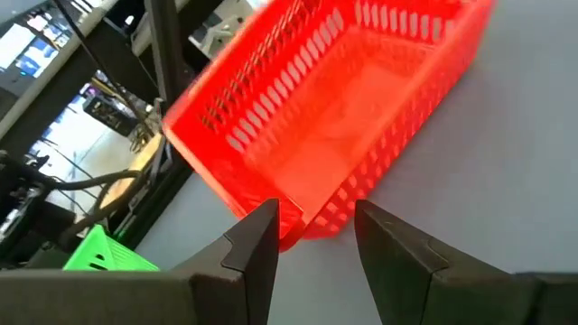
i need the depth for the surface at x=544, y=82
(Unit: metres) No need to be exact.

0.13 metres

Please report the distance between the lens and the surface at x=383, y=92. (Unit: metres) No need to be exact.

0.19 metres

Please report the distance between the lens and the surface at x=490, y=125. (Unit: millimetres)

139 millimetres

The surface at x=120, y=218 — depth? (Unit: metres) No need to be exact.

0.29 metres

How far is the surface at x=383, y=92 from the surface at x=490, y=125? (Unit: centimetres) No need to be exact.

7 centimetres

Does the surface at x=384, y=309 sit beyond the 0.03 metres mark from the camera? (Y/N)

Y

